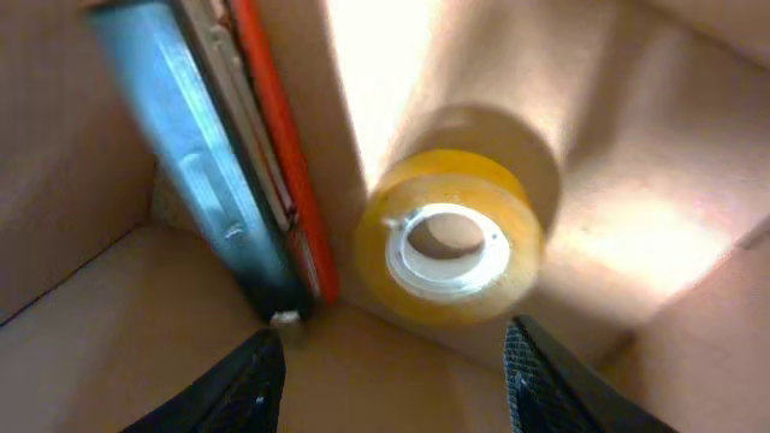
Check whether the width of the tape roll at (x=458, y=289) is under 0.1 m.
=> yes
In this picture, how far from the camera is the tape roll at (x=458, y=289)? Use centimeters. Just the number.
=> 12.4
